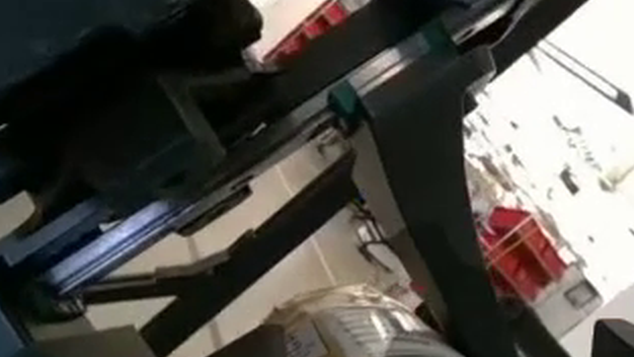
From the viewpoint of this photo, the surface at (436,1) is 0.13 metres away.
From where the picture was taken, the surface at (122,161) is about 0.12 metres away.
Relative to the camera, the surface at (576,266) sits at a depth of 3.60 metres.
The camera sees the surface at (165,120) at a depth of 0.12 metres.
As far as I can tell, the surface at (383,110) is 0.13 metres from the camera.
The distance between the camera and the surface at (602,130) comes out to 3.78 metres.
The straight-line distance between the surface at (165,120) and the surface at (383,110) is 0.04 metres.
